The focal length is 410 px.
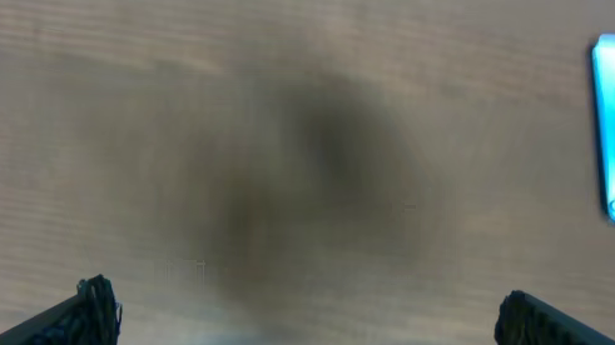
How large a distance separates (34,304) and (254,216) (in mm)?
147

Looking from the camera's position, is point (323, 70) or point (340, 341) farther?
point (323, 70)

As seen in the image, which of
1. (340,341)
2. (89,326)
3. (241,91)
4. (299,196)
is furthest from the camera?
(241,91)

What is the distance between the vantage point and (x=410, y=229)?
0.917 feet

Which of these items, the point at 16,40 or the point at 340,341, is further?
the point at 16,40

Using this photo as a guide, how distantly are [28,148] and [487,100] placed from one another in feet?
1.12

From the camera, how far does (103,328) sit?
0.10 meters

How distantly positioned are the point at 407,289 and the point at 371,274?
1.00 inches

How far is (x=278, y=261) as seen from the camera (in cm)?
26.8

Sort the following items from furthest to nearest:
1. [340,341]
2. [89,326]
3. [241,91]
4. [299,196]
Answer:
[241,91] → [299,196] → [340,341] → [89,326]

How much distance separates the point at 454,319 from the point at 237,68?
236 mm

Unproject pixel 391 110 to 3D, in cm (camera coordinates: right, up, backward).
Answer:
(6.4, 4.7, -30.9)

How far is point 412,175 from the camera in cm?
29.2

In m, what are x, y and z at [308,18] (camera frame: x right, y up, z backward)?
(0.001, 0.127, -0.334)

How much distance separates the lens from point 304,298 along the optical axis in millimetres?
261

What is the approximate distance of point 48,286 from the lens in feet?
0.84

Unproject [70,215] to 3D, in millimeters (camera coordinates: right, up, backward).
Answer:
(-159, -29, -271)

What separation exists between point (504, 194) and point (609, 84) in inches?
5.17

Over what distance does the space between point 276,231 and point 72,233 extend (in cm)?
13.5

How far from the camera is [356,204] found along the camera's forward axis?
11.15 inches

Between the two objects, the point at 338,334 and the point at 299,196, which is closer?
the point at 338,334

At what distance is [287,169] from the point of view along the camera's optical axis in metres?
0.29

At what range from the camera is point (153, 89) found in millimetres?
305
